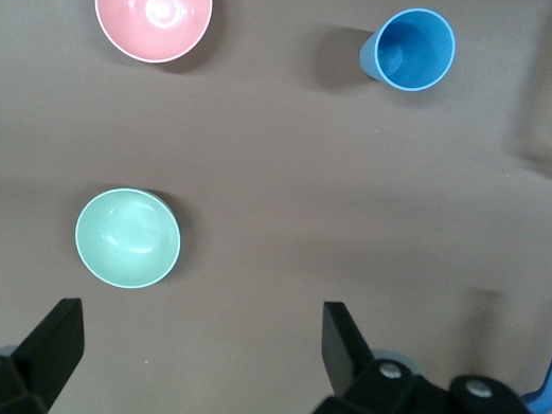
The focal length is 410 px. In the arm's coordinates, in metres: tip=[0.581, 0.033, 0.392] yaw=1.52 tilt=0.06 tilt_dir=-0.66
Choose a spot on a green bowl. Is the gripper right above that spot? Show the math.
Green bowl: pixel (128, 239)
Where the gripper would land: (231, 158)
Offset right in the image: about -0.145 m
Offset up in the image: about -0.114 m
Image right, in the arm's axes = (cos(yaw), sin(yaw)) = (cos(1.52), sin(1.52)) = (0.051, 0.999)
Image up, in the arm's axes = (-sin(yaw), cos(yaw)) = (-0.999, 0.051)
Move = offset right * image right + offset up * image up = -0.145 * (0.051, 0.999) + (-0.114) * (-0.999, 0.051) = (0.106, -0.151) m
Goal = tip + move = (0.581, 0.033) + (0.106, -0.151) = (0.687, -0.118) m
Distance to move = sqrt(0.106^2 + (-0.151)^2) = 0.184 m
Lined up (within 0.02 m)? 0.184 >= 0.02, so no
